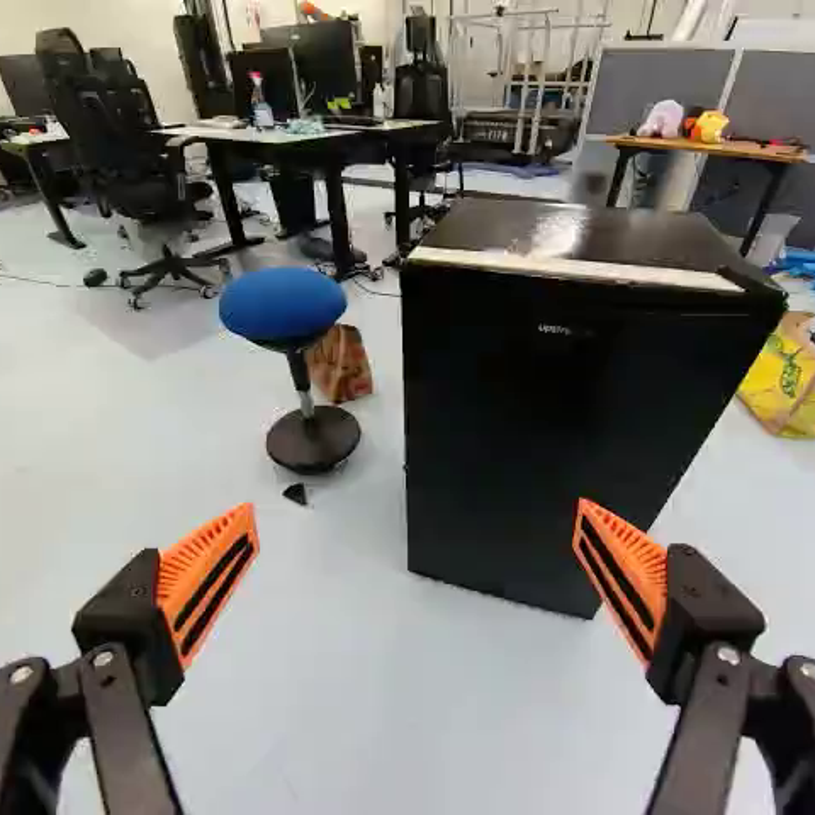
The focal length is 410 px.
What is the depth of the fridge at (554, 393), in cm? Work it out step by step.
Real size ~ 50.6 cm
Endpoints: (401, 301), (685, 472)
Size in the image = sqrt((685 - 401)**2 + (472 - 301)**2) = 332 px
Distance = focal length * real size / size in the image = 410 * 50.6 / 332 = 62.5 cm
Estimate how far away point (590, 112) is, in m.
2.719
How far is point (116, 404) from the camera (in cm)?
163.1
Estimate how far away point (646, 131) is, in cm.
241.4
